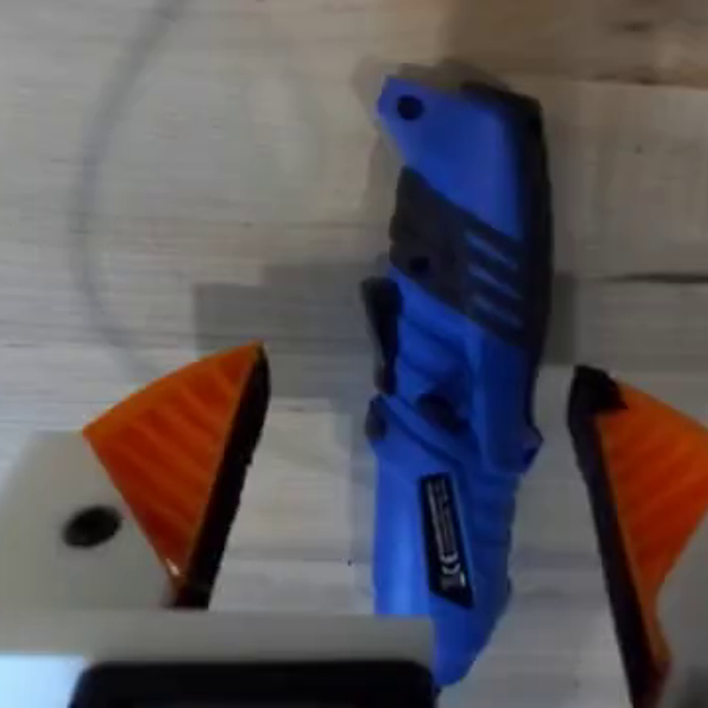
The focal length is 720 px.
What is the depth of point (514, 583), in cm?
28.5
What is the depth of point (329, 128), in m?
0.213
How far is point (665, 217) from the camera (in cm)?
22.7
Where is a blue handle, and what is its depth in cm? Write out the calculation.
Location: (453, 412)
Edge pixels: (376, 379), (535, 379)
Apparent size = 535 − 376 = 159 px
Physical size ≈ 4.7 cm
Distance = focal length × physical size / apparent size = 720 × 4.7 / 159 = 21.3 cm
